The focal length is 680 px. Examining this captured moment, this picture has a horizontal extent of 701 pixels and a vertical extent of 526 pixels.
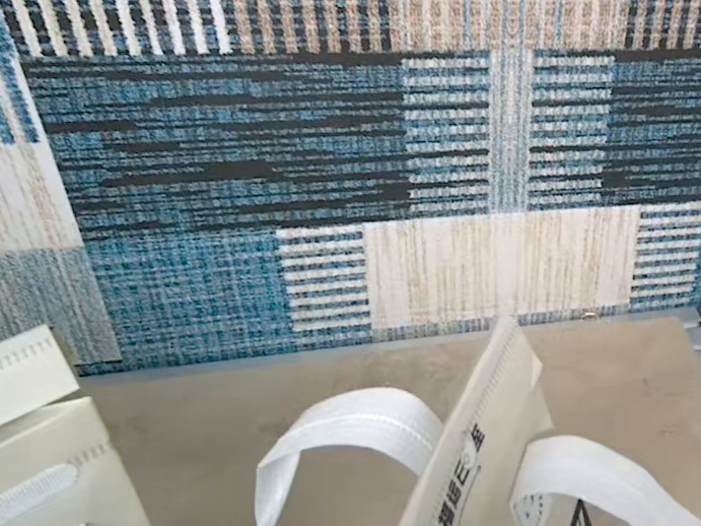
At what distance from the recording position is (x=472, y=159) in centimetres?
58.4

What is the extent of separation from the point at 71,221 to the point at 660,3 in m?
0.490

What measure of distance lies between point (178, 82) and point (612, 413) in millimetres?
417

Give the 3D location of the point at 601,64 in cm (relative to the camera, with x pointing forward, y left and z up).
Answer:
(52.6, -20.3, 15.3)

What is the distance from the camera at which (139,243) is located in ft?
2.091

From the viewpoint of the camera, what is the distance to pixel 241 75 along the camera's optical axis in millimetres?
553

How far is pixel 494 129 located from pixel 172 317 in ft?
1.053

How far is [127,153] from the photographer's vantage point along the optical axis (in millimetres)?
593

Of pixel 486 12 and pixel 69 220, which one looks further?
pixel 69 220

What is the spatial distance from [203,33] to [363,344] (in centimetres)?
28.9

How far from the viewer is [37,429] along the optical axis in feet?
0.888

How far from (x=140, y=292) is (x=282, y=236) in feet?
0.415

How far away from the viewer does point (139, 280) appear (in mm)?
658

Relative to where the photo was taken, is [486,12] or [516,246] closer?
[486,12]

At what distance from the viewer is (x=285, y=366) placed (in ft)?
2.176

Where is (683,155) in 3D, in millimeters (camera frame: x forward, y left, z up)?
(566, -299, 91)

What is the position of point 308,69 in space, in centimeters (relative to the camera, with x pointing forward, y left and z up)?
(54.7, 2.5, 13.7)

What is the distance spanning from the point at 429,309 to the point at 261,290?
0.149 m

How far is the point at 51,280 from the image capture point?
659 millimetres

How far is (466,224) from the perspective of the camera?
61.8cm
